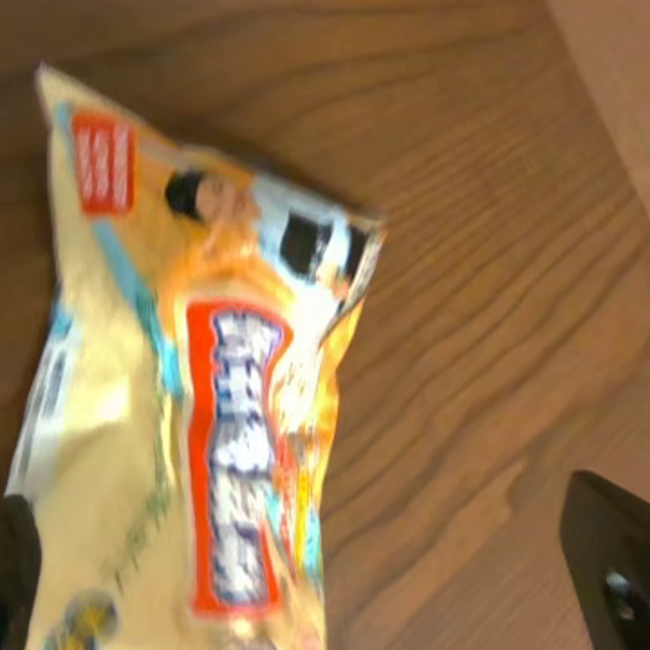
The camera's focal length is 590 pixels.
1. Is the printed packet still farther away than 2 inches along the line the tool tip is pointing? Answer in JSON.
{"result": true}
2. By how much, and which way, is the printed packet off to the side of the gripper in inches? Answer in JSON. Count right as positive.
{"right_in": -0.9}
